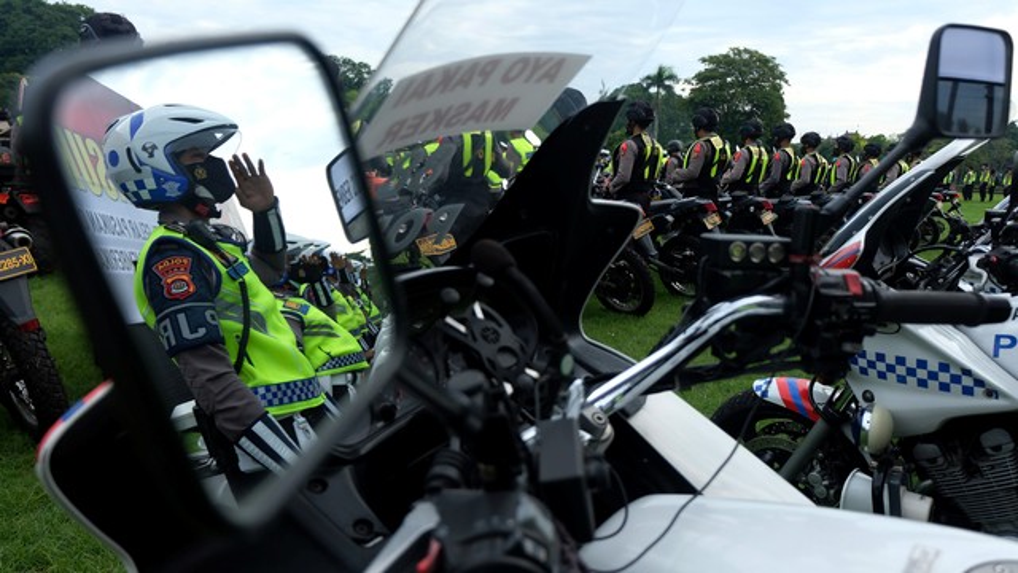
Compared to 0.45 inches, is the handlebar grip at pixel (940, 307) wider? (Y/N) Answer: Y
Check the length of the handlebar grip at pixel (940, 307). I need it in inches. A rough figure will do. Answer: 5
